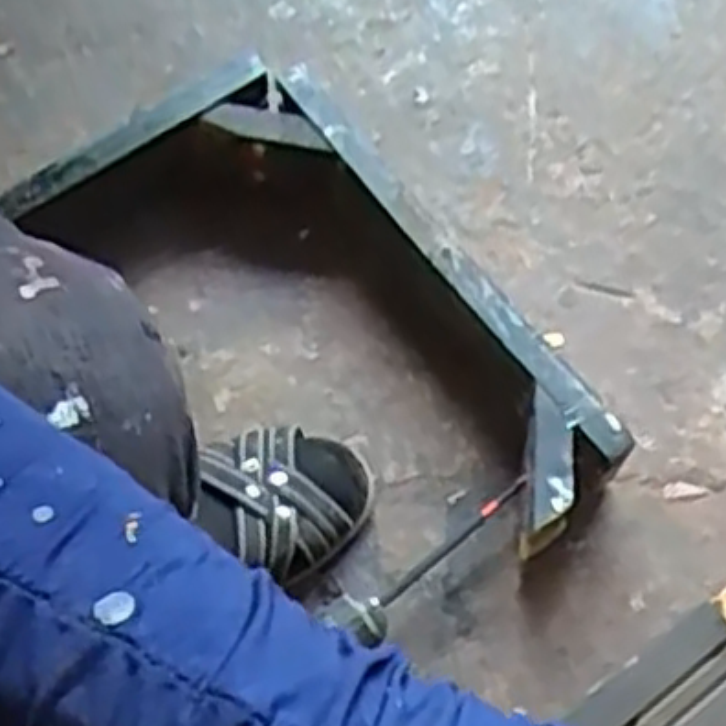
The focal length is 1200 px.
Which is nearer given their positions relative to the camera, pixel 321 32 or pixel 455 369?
pixel 455 369

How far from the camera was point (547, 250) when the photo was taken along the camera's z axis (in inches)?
33.67

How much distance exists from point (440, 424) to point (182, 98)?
27.8 cm

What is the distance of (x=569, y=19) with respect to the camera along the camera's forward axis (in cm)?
93.4

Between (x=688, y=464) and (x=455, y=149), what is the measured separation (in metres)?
0.281

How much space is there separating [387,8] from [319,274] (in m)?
0.221

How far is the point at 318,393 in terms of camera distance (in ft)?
2.652

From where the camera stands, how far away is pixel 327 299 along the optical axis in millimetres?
838

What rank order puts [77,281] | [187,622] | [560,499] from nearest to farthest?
[187,622], [77,281], [560,499]

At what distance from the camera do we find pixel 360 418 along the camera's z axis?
799mm

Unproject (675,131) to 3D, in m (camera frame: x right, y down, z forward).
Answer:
(0.225, -0.166, 0.891)

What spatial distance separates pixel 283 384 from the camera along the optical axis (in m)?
0.811

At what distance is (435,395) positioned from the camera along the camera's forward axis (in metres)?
0.804

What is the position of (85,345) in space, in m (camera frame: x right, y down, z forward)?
(-0.070, -0.004, 0.303)

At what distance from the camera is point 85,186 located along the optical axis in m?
0.805

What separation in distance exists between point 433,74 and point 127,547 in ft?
2.481

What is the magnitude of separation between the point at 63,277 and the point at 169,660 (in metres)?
0.158

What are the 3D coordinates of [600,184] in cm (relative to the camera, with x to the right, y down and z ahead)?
(16.9, -12.6, 87.6)

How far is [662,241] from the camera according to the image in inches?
33.97

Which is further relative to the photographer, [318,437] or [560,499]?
[318,437]

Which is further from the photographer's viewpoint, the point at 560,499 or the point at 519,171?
the point at 519,171

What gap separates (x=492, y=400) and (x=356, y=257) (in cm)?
14.2

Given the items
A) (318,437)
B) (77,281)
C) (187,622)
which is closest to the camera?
(187,622)
